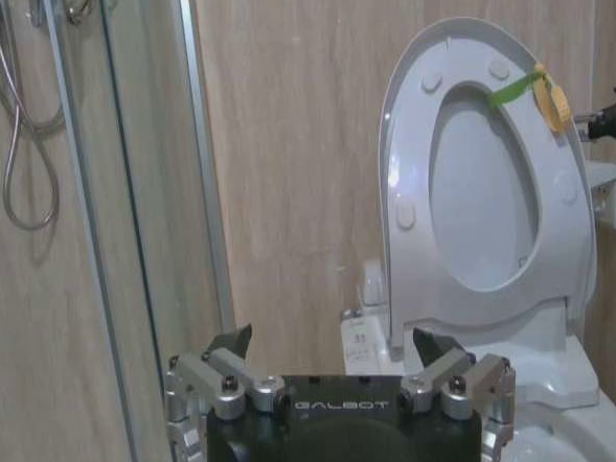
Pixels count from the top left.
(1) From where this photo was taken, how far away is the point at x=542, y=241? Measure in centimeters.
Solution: 59.8 centimeters
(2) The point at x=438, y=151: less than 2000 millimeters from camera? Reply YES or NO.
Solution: YES
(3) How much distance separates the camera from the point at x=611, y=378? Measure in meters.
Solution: 0.948 meters
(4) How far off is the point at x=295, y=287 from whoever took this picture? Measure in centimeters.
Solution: 101.2 centimeters
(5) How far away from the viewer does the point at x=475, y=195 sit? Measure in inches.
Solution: 26.6 inches
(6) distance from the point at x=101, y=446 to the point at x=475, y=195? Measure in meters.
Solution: 1.210 meters
